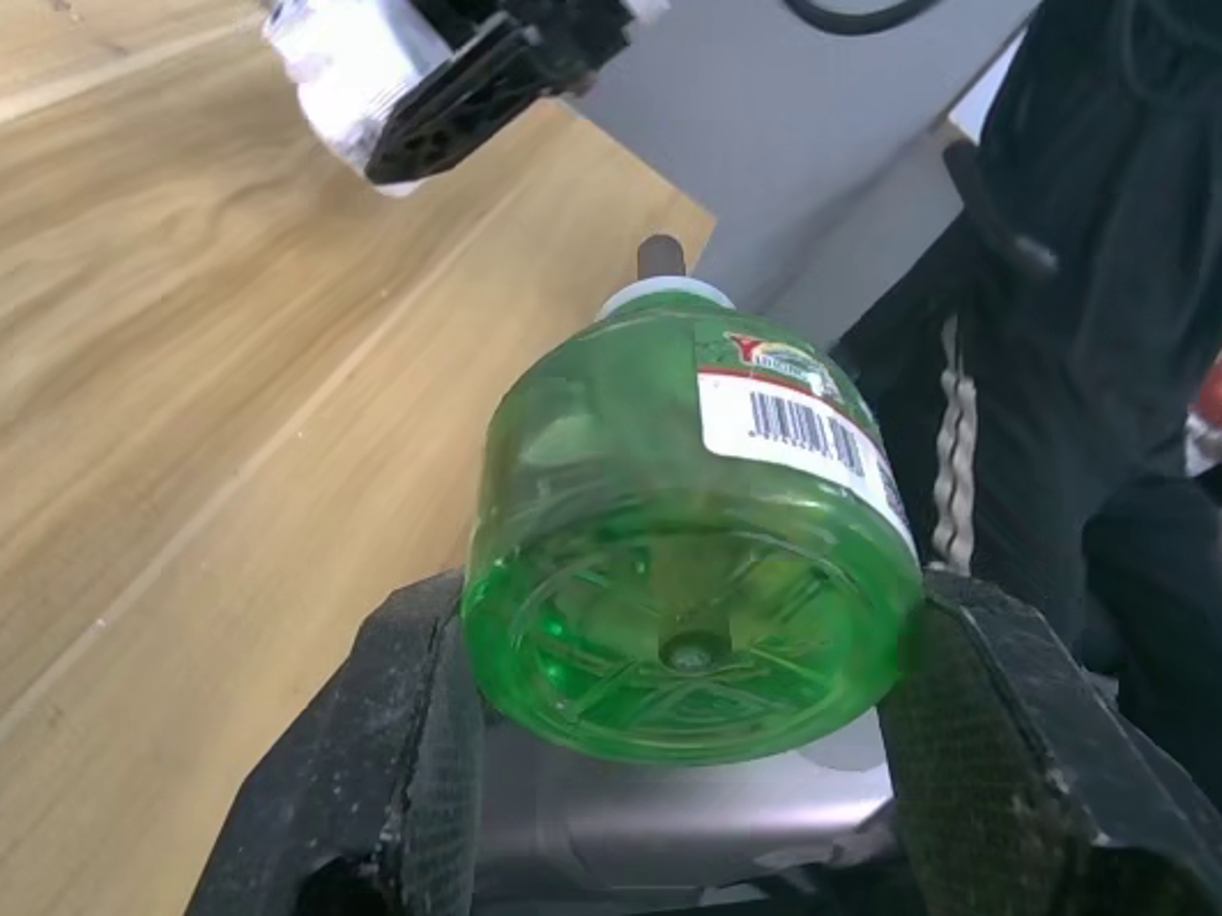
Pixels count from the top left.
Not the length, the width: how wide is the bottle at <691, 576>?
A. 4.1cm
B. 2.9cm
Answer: A. 4.1cm
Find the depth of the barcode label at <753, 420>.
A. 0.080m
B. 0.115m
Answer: A. 0.080m
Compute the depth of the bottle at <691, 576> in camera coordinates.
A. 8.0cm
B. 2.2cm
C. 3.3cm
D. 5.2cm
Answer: A. 8.0cm
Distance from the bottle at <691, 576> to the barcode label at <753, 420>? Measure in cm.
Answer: 1.5cm
